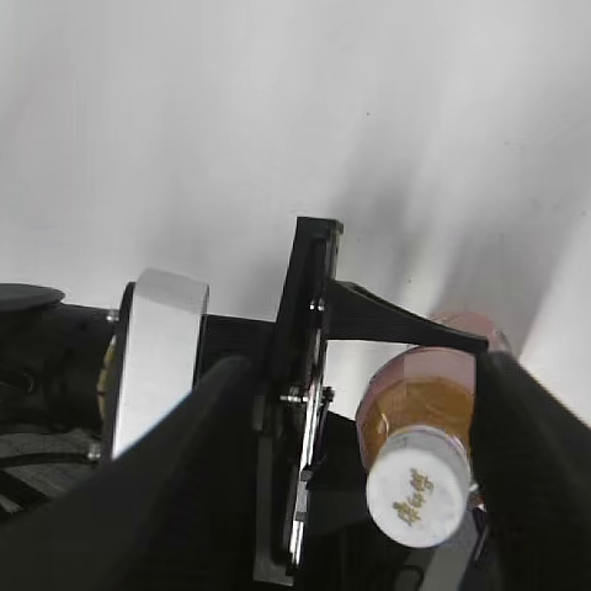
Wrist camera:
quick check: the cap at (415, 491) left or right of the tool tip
right
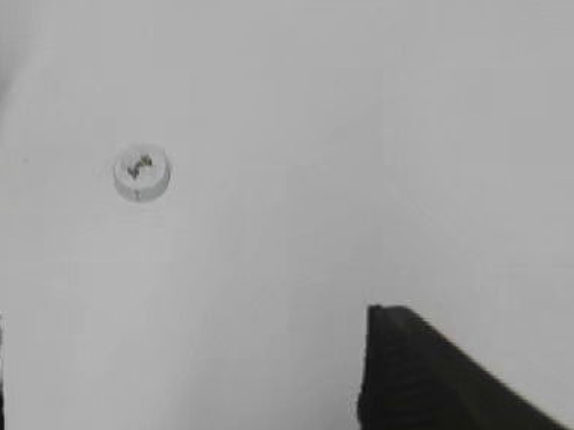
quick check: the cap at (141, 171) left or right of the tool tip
left
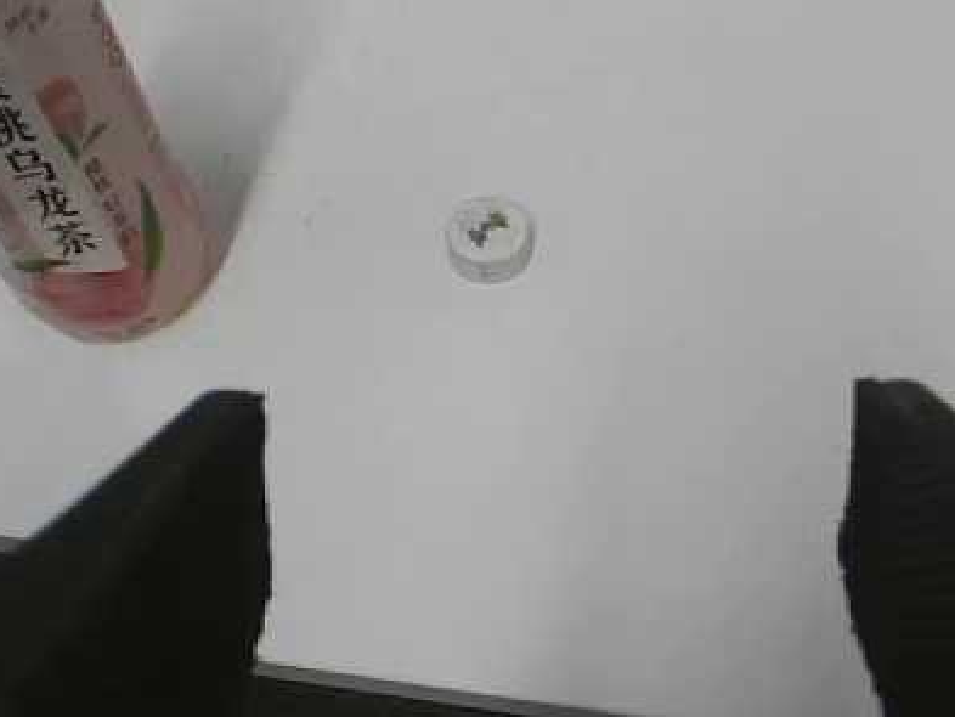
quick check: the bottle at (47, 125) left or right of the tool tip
left
